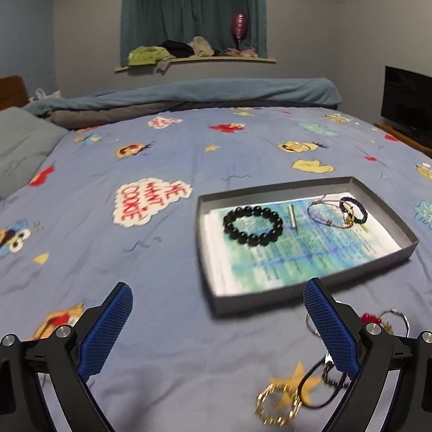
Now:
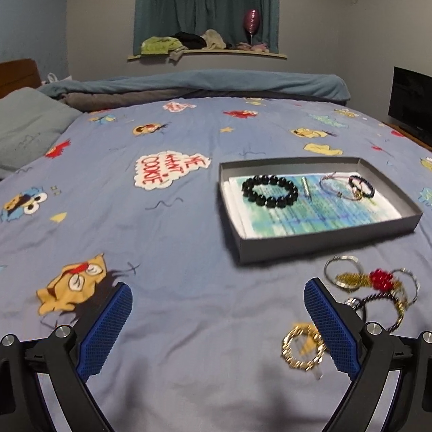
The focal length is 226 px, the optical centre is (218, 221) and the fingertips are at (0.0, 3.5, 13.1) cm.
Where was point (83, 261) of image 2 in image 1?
[65, 309]
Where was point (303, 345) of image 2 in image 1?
[278, 402]
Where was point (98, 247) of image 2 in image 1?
[78, 295]
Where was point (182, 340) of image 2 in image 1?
[159, 396]
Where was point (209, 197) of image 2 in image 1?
[188, 235]
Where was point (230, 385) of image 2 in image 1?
out of view
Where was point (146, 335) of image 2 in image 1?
[124, 391]
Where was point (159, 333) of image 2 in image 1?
[137, 390]
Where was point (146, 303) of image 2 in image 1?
[124, 361]
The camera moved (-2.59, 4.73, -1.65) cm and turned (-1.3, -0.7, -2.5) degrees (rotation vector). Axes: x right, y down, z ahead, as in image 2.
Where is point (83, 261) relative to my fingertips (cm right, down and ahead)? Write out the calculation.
Match in image 1: (65, 309)
Lens distortion: too large to triangulate
Depth by eye ≈ 23.8 cm
Right of the camera ≈ -16.5 cm
Down from the camera ≈ 4.9 cm
Offset = (right, down, depth) − fingertips = (-16.5, 4.9, 23.8) − (0.0, 3.5, 13.1) = (-16.5, 1.4, 10.7) cm
Between the fingers? no
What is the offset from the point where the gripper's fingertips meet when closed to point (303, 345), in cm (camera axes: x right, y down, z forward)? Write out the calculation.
Match in image 1: (278, 402)
Lens distortion: too large to triangulate
Depth by eye ≈ 16.3 cm
Right of the camera ≈ 7.4 cm
Down from the camera ≈ 10.7 cm
Offset = (right, down, depth) − fingertips = (7.4, 10.7, 16.3) − (0.0, 3.5, 13.1) = (7.4, 7.2, 3.2) cm
Between the fingers? no
